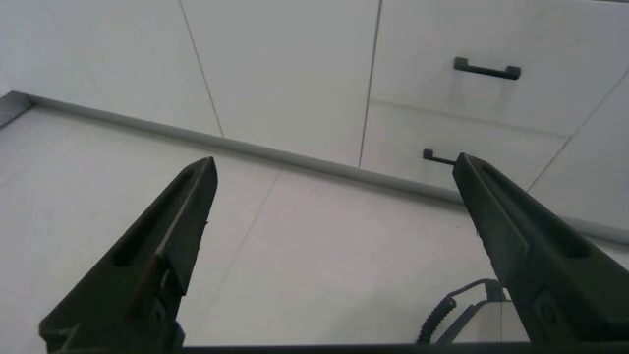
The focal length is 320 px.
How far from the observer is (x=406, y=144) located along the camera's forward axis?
2.397 feet

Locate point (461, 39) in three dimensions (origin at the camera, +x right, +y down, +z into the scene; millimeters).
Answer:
(253, -239, 534)

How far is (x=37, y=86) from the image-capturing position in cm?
99.0

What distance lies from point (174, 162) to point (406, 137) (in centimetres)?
67.5

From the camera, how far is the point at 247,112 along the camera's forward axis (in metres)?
0.804

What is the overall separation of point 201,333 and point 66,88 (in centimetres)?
82.9

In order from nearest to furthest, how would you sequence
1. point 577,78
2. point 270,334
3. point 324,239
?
point 577,78 → point 270,334 → point 324,239

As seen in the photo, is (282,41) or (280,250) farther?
(280,250)

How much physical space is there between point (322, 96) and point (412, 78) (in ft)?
0.627

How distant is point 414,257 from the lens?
2.628 feet

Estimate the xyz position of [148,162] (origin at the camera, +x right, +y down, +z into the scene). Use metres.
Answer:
(-0.488, -0.060, 0.969)

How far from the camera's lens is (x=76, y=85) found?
3.044 feet

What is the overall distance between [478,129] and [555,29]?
0.692ft

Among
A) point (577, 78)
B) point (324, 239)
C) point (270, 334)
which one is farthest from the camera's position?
point (324, 239)

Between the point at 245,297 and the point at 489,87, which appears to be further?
the point at 245,297

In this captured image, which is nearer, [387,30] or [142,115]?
[387,30]

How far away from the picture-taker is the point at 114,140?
1.024 m

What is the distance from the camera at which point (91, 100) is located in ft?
3.156

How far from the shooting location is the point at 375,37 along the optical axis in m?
0.575

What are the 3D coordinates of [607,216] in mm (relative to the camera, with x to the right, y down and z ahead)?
(686, 79, 728)

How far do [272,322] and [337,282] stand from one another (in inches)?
6.69

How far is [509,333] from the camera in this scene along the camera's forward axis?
43.9 centimetres

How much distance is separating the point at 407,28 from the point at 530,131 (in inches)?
12.53
